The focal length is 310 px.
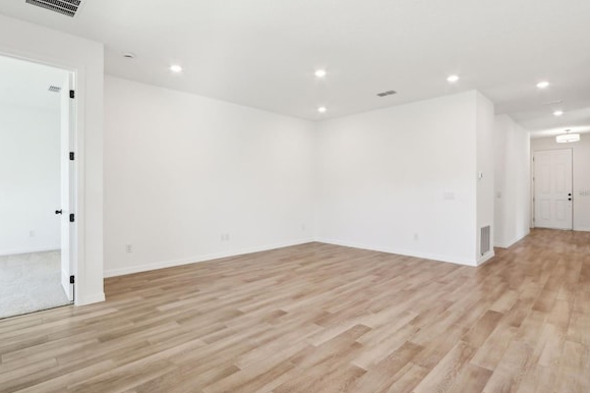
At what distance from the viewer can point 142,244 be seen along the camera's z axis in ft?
15.7

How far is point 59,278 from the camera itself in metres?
4.36

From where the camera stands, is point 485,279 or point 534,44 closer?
point 534,44

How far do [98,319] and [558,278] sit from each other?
19.4 feet

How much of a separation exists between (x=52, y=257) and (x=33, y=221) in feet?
4.04

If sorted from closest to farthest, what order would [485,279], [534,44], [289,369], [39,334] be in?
[289,369]
[39,334]
[534,44]
[485,279]

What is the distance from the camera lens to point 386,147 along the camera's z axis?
6.31m

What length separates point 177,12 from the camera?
9.31 feet

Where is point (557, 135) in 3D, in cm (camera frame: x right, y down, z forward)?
(766, -177, 921)

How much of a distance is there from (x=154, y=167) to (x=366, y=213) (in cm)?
421

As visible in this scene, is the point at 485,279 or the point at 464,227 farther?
the point at 464,227

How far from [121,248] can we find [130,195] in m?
0.79

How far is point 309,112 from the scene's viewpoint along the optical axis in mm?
6689

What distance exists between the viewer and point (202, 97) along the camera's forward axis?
549cm

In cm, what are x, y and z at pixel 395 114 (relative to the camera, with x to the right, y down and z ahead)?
(196, -161, 613)

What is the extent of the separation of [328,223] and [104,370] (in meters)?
5.65

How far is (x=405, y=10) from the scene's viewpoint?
9.16 feet

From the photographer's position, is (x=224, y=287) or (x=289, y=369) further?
(x=224, y=287)

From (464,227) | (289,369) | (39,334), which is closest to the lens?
(289,369)

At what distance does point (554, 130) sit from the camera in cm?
874

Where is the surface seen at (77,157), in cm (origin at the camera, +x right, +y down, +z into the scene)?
(-235, -43, 334)

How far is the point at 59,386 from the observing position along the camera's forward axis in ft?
6.66

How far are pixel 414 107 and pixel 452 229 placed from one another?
2320 millimetres
